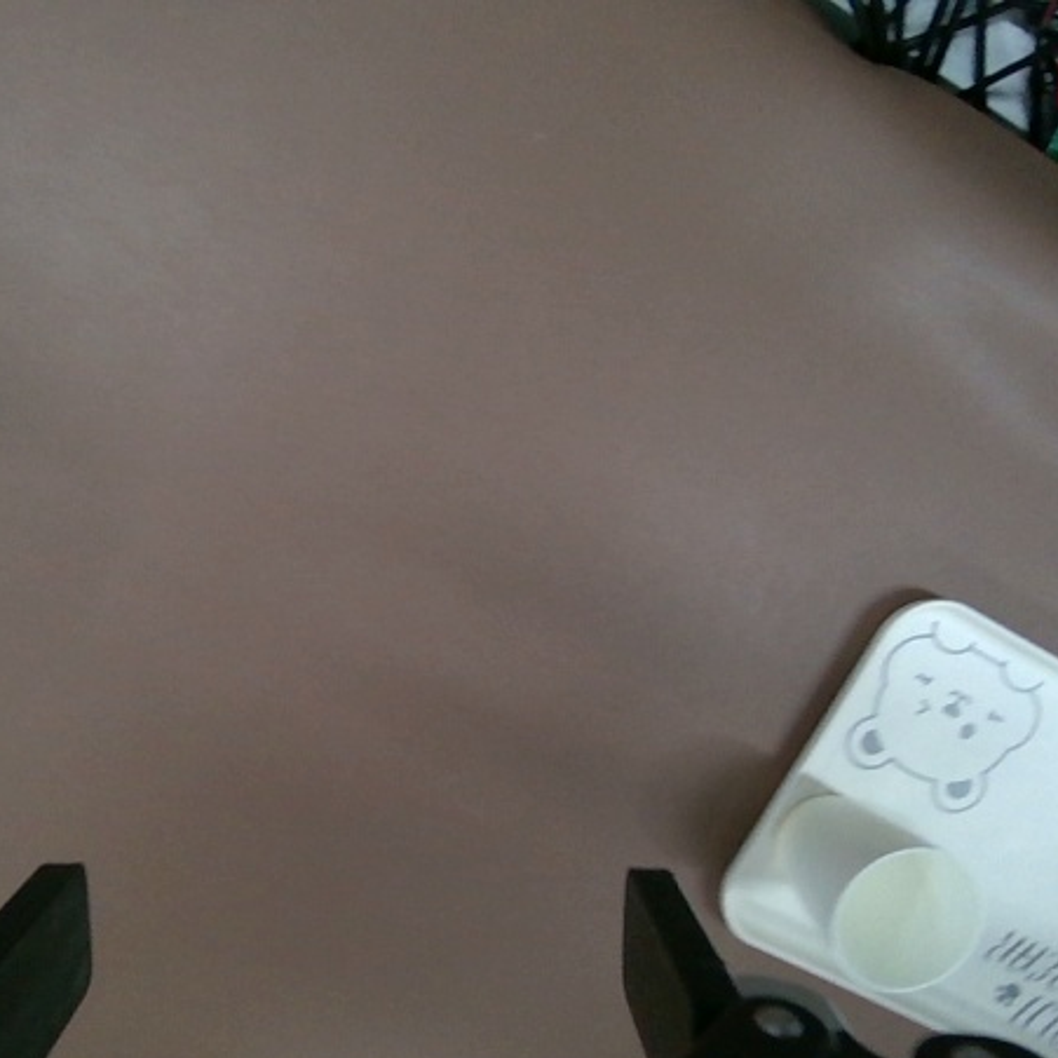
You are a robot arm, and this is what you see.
Operator: How far into the scene is the cup at (899,909), counting from the camera?
A) 429 millimetres B) 209 millimetres C) 880 millimetres D) 1808 millimetres
Robot: A
Operator: Any idea how wide the cup at (899,909) is?
A) 63 millimetres B) 138 millimetres C) 666 millimetres D) 304 millimetres
Robot: A
